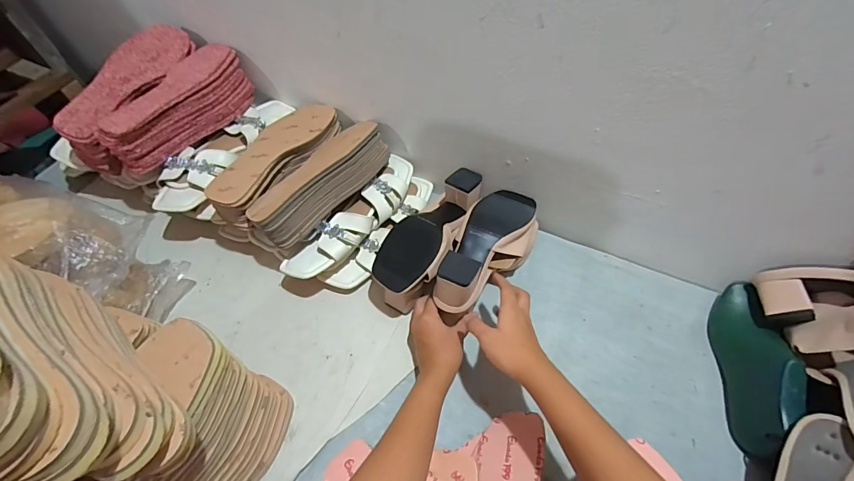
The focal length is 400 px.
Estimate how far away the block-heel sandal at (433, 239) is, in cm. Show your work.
Edges: (465, 167), (387, 305)
Actual span: about 24.3 cm
Apparent span = sqrt((465 - 387)^2 + (305 - 167)^2) = 159 px
Distance from the camera = focal length * actual span / apparent span = 400 * 24.3 / 159 = 61.1 cm
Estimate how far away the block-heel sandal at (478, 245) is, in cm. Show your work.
Edges: (518, 193), (455, 314)
Actual span: about 20.1 cm
Apparent span = sqrt((518 - 455)^2 + (314 - 193)^2) = 136 px
Distance from the camera = focal length * actual span / apparent span = 400 * 20.1 / 136 = 59.1 cm
